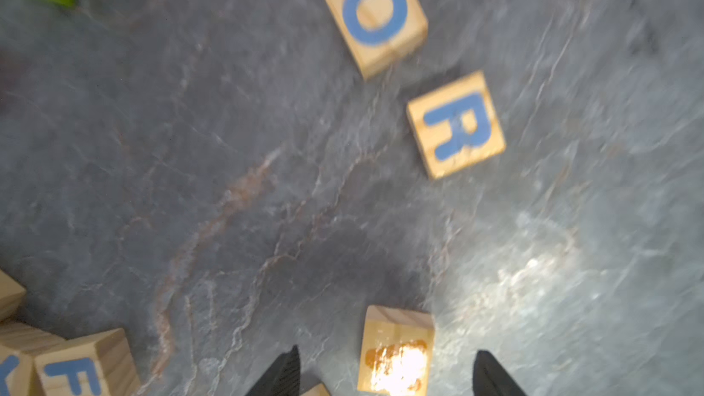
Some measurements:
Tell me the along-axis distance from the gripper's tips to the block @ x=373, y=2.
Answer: 6.6 cm.
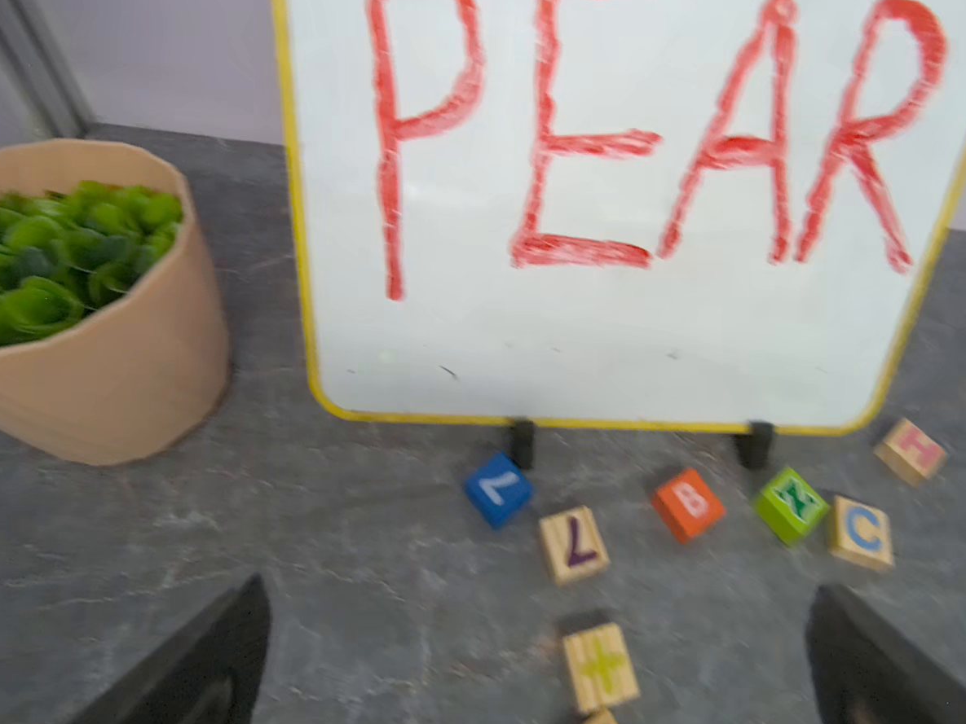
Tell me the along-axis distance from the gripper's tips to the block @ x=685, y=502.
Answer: 17.9 cm.
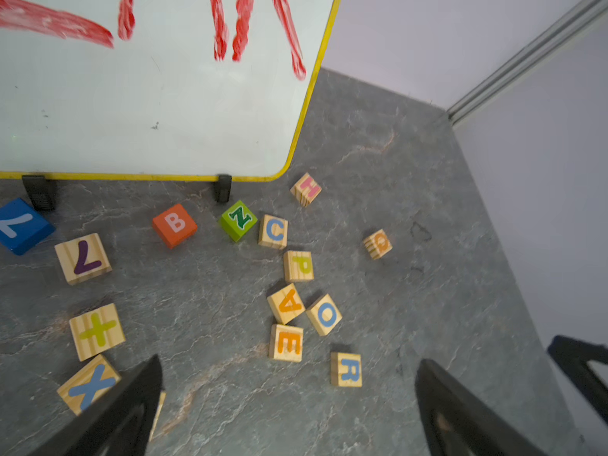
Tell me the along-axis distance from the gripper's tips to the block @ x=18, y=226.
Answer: 11.5 cm.
